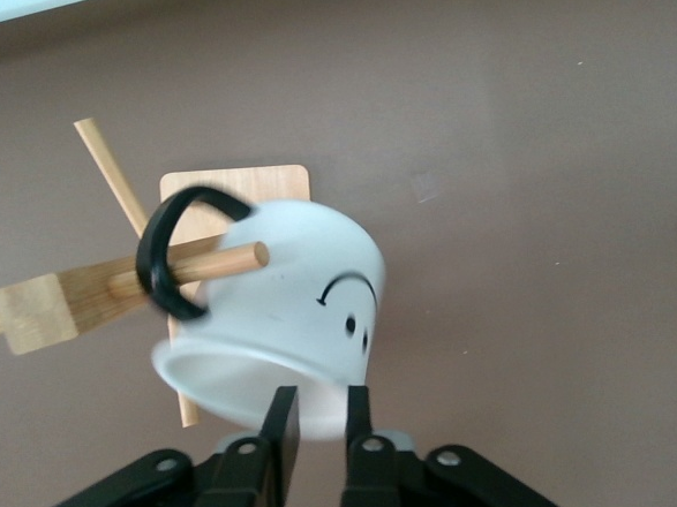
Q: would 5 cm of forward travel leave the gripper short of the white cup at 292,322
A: No.
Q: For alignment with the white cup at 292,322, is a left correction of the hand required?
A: Yes.
